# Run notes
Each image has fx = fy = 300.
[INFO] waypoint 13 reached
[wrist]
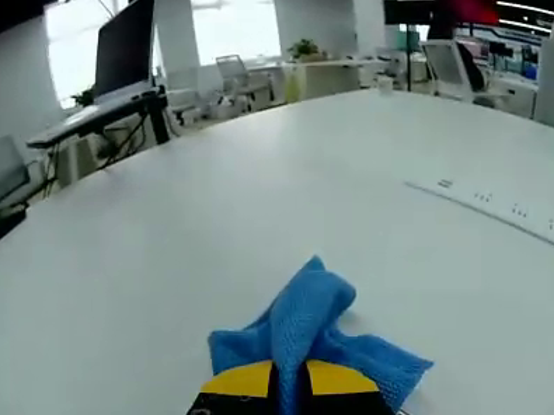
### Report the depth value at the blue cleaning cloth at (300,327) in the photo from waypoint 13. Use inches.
4.4 inches

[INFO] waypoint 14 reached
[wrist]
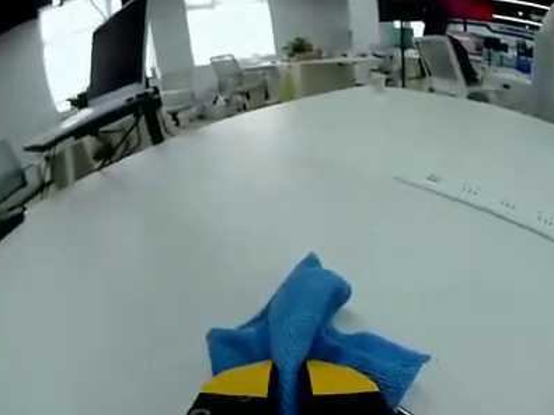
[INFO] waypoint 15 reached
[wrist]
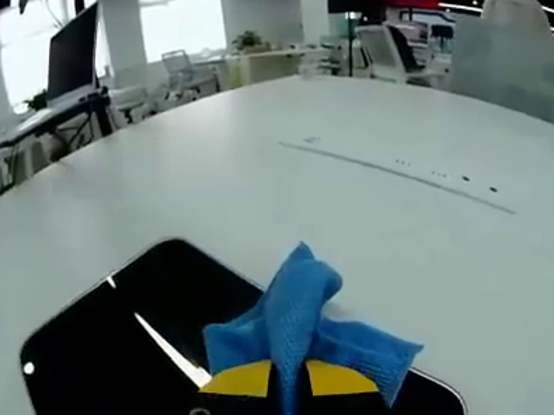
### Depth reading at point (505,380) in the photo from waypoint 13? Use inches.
3.7 inches

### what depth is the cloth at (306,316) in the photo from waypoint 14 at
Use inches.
4.6 inches

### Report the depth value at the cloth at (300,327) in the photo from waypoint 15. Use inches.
4.4 inches

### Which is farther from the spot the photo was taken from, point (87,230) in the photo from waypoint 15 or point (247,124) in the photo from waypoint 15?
Point (247,124) in the photo from waypoint 15

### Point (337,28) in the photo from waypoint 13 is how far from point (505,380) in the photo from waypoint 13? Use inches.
259.1 inches

